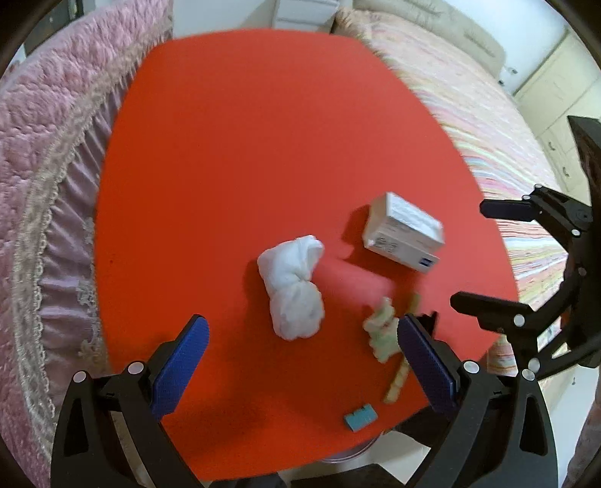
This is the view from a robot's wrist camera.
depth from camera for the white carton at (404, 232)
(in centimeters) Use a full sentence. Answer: The white carton at (404, 232) appears at a camera distance of 18.0cm.
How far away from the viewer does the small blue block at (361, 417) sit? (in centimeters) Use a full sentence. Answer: The z-distance from the camera to the small blue block at (361, 417) is 14.9cm.
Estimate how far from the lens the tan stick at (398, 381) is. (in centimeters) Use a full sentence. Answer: The tan stick at (398, 381) is at a depth of 16.8cm.
